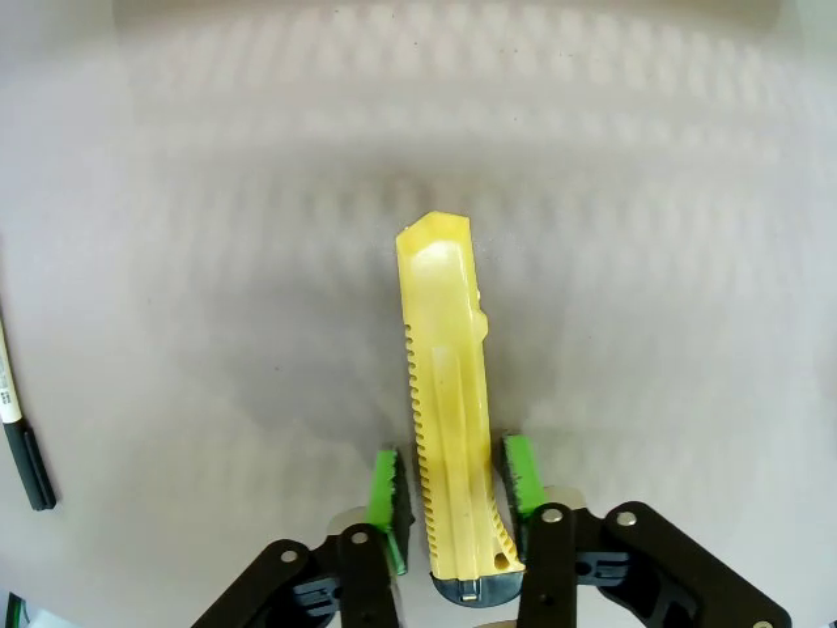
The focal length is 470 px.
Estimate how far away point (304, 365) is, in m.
0.152
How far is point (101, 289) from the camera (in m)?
0.150
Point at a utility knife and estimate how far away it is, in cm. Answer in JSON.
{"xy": [445, 340], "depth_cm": 13.5}
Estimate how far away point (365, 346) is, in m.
0.149
